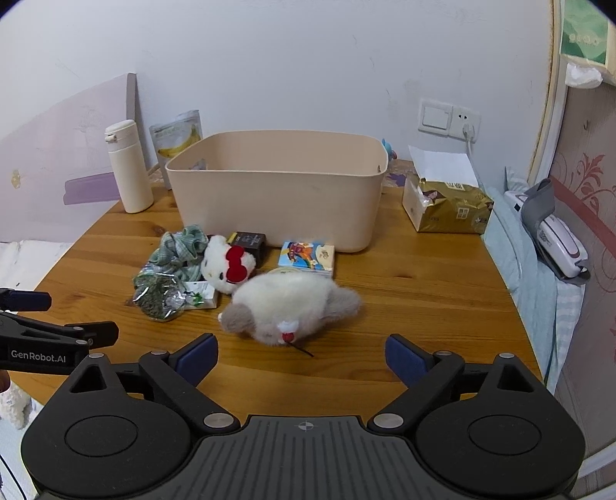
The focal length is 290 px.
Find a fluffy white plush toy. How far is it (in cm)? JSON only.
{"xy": [227, 266], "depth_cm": 29.1}
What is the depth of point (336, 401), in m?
0.23
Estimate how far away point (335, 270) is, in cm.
35.9
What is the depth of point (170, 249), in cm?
30.3
